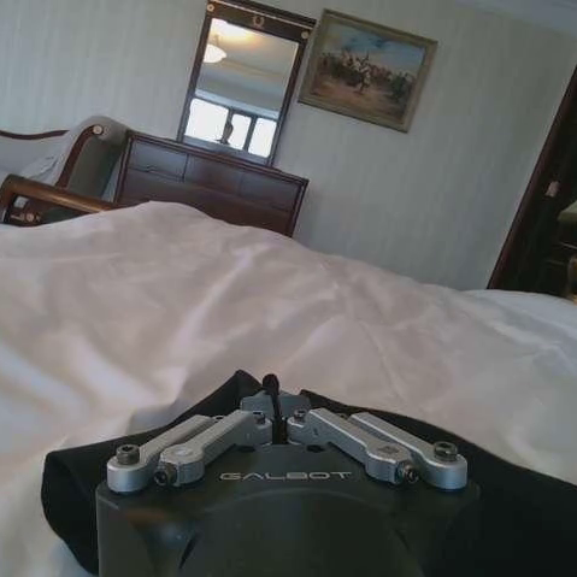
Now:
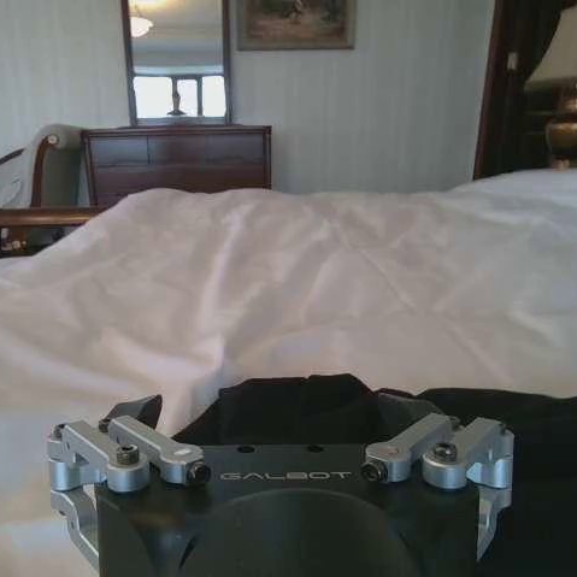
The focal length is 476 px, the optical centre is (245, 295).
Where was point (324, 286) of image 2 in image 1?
[316, 347]
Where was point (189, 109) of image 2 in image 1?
[236, 142]
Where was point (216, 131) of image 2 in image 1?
[255, 169]
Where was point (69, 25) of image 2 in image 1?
[148, 32]
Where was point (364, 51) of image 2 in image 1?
[416, 138]
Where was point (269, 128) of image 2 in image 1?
[306, 181]
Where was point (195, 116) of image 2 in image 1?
[240, 150]
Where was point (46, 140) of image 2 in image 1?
[91, 128]
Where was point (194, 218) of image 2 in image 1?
[206, 242]
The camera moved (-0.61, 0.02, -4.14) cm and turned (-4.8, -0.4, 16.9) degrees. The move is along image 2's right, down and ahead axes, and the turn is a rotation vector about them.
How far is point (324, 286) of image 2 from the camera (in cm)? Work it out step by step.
In image 1: (316, 347)
Lens distortion: small
Without the rotation = (316, 347) rotated by (4.8, 0.4, -16.9) degrees = (325, 284)
Shift in y = 284 - 286 = -2 px, too small to triangulate
Estimated depth: about 52.9 cm
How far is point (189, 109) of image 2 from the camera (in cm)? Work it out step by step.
In image 1: (236, 142)
Lens distortion: small
Without the rotation = (236, 142) rotated by (4.8, 0.4, -16.9) degrees = (188, 106)
Shift in y = 106 - 109 = -3 px, too small to triangulate
Estimated depth: about 331.6 cm
